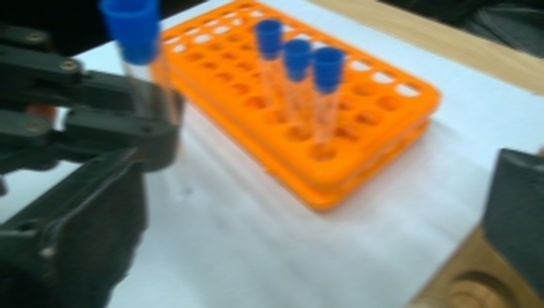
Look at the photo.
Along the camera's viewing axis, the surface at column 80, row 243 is 2.5 in out.
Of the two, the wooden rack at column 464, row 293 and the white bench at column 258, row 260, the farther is the white bench.
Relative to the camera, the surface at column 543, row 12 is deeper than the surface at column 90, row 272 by 60.7 in.
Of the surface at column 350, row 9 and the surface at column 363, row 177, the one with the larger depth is the surface at column 350, row 9.
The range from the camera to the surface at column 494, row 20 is 63.0 in.
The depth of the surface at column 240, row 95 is 10.7 in.
